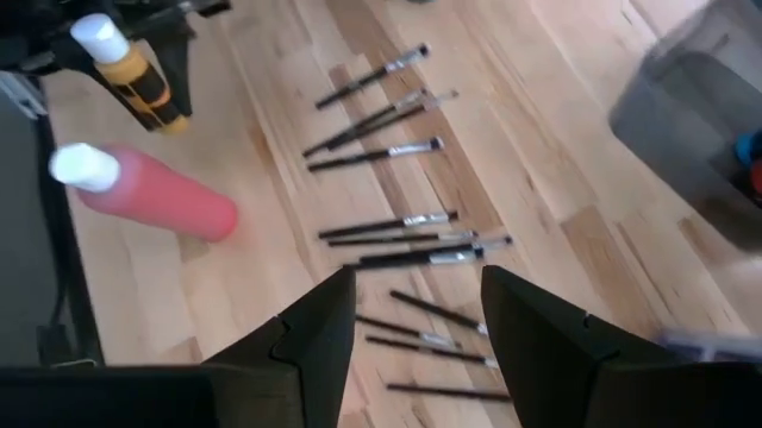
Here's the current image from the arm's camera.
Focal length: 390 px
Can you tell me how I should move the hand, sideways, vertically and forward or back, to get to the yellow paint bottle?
21.2 cm to the left, 6.1 cm up and 21.3 cm forward

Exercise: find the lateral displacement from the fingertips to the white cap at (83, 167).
20.2 cm to the left

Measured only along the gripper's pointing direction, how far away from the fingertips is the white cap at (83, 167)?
13.8 cm

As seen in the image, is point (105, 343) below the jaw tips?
yes

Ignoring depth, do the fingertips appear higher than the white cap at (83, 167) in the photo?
no

